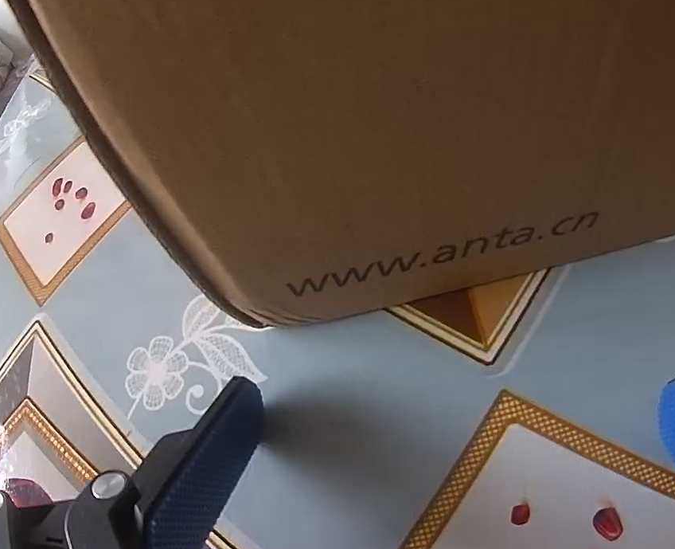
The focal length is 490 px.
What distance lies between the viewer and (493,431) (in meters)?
0.105

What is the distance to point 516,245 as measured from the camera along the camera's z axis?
0.110 meters

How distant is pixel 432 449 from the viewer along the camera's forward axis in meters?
0.106

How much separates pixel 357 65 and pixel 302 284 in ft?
0.189

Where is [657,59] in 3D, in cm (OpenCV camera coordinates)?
(5.2, -3.6, 6.3)

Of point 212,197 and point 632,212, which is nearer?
point 212,197

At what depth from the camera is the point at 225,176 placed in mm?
79

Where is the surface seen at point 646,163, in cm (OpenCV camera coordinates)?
(6.5, -2.4, 8.7)

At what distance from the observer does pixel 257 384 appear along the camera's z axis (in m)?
0.124

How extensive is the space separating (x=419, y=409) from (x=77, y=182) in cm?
16.5

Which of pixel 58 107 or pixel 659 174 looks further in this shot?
pixel 58 107

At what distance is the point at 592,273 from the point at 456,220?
0.164 feet

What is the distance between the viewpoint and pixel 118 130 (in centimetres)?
6.8

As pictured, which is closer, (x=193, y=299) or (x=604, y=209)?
(x=604, y=209)

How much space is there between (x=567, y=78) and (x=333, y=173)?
0.042 meters

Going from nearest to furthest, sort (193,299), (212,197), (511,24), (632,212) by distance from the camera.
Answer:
(511,24)
(212,197)
(632,212)
(193,299)

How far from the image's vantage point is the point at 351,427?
11.3cm

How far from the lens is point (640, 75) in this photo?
0.216 feet

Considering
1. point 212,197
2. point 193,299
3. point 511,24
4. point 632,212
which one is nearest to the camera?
point 511,24

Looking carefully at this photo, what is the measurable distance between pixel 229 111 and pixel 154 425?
92mm

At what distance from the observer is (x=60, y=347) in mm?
144

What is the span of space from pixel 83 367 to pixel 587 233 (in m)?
0.151

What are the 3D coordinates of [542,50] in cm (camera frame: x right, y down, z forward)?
(2.9, -3.3, 6.2)
